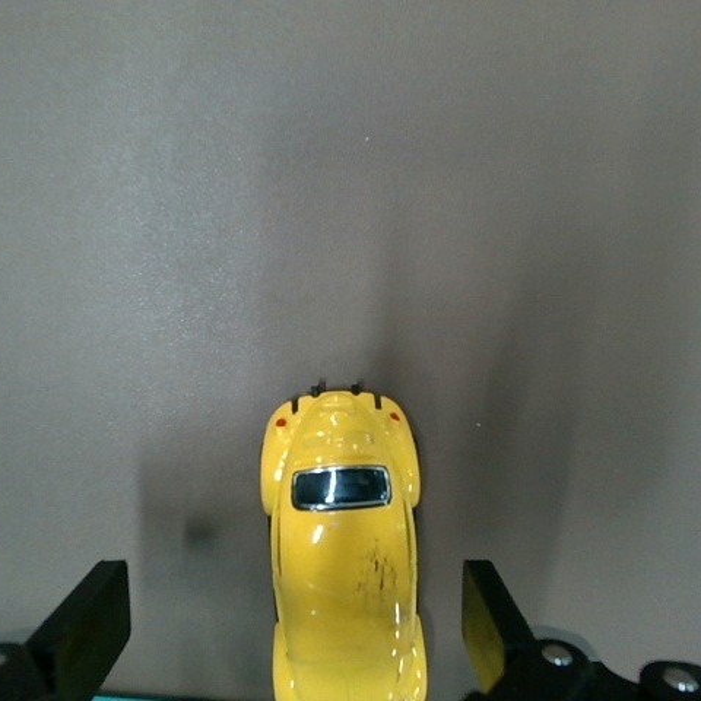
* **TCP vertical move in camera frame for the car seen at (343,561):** up
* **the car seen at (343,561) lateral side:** right
